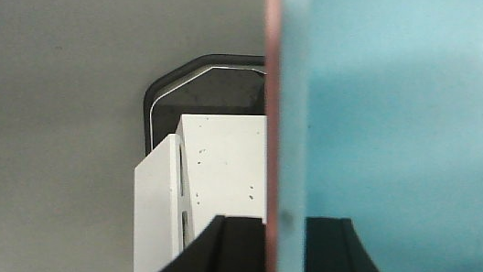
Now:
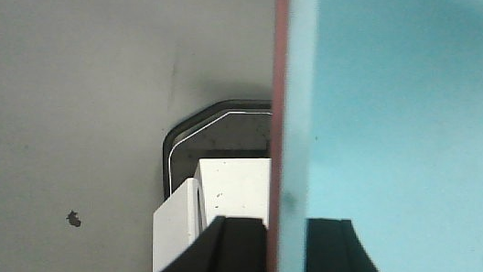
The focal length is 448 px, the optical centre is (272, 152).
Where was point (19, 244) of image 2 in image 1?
out of view
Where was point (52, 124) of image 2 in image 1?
[29, 67]
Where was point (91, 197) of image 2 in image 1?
[71, 144]
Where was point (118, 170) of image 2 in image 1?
[98, 118]
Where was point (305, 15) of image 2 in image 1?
moved
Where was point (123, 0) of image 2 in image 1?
out of view
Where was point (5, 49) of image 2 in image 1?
out of view
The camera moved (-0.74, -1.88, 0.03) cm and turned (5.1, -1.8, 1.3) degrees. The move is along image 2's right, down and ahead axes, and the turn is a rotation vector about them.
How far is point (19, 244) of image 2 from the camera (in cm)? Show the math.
Same point in image 1: out of view, so can't triangulate
Depth by eye ≈ 98.0 cm
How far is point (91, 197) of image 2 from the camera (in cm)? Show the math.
Same point in image 1: (71, 144)
Lens distortion: small
Corrected for the turn = (71, 144) rotated by (-5.1, 1.8, -1.3) degrees = (87, 188)
Parallax in y = 188 - 197 = -9 px, too small to triangulate
Depth by eye ≈ 97.5 cm
